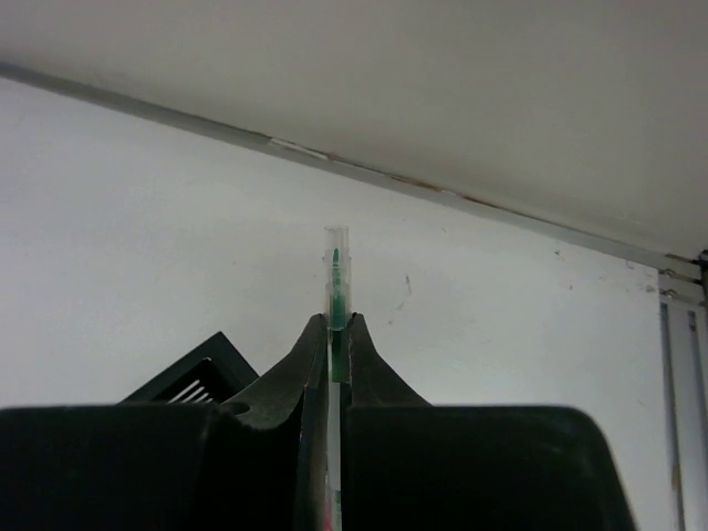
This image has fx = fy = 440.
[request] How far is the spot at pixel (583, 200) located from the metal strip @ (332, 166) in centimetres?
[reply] about 29 centimeters
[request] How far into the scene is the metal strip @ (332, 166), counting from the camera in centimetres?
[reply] about 54 centimeters
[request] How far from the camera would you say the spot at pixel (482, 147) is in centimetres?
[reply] about 48 centimeters
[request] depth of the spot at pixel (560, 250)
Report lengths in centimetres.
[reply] about 48 centimeters
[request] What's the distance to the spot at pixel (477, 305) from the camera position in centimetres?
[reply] about 44 centimeters
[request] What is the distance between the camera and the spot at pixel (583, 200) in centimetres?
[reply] about 49 centimeters
